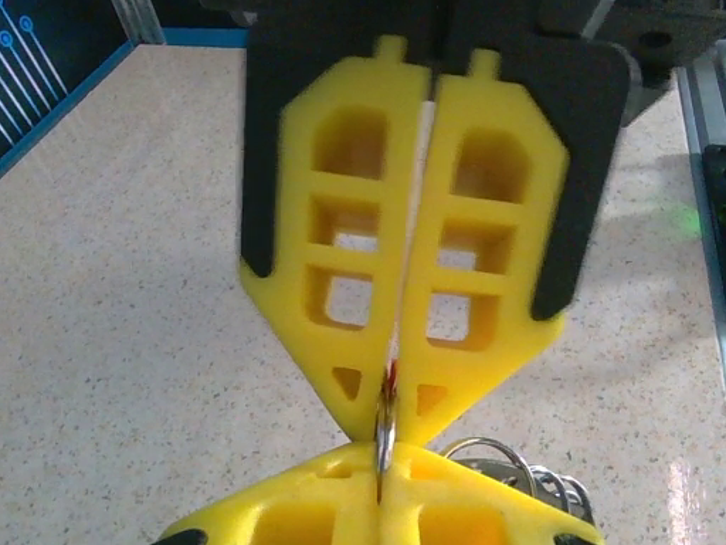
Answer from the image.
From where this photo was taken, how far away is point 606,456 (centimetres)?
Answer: 34.2 centimeters
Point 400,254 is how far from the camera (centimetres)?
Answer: 8.2 centimeters
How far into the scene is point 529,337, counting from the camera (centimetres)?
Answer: 8.4 centimeters
